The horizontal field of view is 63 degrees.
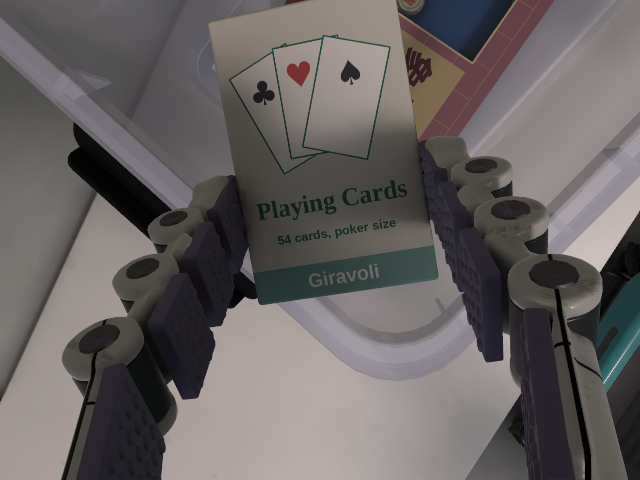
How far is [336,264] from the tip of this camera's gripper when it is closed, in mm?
18

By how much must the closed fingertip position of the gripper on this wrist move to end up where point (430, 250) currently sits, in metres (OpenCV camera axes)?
(0.030, 0.010, 0.008)

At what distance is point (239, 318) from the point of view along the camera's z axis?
47.4 centimetres

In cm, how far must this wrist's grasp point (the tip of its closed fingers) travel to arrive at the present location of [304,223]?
1.4

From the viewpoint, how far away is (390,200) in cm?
15.7

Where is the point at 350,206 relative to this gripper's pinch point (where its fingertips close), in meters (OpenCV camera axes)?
(0.006, -0.004, 0.009)

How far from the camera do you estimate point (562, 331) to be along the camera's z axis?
3.10 inches

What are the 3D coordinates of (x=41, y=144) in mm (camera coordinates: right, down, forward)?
(-198, -68, 369)

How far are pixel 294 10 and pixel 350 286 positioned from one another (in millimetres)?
84

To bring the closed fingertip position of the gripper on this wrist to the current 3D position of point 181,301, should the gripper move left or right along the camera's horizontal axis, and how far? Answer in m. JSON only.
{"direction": "left", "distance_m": 0.033}

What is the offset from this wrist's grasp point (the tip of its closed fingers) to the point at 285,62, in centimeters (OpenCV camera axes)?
(-1.3, -4.7, 0.7)

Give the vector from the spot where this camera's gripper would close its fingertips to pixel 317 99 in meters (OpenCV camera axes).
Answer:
(-0.004, -0.036, 0.007)

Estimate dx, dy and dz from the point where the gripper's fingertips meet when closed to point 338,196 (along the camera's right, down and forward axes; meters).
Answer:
(0.003, -0.007, 0.009)

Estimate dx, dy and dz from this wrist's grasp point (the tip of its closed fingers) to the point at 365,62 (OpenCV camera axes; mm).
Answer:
(10, -46, 4)

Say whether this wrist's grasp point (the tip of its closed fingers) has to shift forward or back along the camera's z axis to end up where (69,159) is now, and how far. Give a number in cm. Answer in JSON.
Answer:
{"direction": "forward", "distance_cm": 11.4}

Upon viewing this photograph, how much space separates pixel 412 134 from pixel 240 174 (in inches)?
2.11

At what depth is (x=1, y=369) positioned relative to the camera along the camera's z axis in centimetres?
48.6

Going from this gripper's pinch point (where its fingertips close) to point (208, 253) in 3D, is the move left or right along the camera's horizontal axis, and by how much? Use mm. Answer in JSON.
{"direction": "left", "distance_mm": 31}

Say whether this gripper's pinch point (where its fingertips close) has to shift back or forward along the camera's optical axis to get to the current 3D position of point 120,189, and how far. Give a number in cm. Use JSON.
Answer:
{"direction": "forward", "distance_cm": 11.8}

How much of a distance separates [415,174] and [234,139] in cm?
5.6
